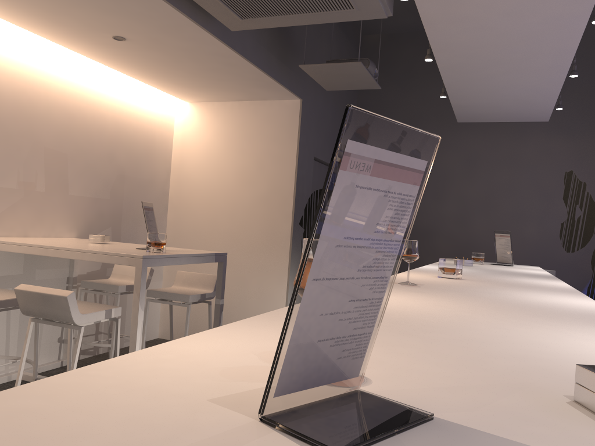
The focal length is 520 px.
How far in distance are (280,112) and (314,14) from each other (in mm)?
2161

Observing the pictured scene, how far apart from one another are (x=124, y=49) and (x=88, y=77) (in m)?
0.70

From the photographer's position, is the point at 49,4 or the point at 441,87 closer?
the point at 49,4

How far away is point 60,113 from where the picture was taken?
4.24 m

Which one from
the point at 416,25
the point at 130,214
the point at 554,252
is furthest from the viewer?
the point at 416,25

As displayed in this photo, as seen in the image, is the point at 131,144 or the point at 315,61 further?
the point at 315,61

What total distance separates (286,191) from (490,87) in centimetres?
209

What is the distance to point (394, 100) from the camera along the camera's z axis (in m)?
6.82

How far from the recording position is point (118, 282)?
4.37m

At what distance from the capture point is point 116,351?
3.18m

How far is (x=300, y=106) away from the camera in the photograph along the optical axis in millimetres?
5147

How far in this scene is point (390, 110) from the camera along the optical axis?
22.4ft

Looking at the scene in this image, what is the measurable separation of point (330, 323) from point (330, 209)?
0.14 meters

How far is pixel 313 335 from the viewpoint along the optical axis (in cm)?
57

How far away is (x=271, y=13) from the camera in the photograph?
11.1 ft

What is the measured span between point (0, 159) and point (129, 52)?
1.26 m

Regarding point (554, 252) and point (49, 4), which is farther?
point (554, 252)

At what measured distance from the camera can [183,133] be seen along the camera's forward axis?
18.5 ft

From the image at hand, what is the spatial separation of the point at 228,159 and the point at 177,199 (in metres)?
0.74

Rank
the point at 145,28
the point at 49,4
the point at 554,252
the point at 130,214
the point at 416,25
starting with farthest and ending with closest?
the point at 416,25, the point at 554,252, the point at 130,214, the point at 145,28, the point at 49,4

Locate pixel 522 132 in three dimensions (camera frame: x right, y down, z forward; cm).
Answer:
(272, -110, 623)

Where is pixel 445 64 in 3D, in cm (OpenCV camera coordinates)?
(109, -117, 380)

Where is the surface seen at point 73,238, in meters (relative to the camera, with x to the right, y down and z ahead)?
(-1.87, 0.13, 4.31)
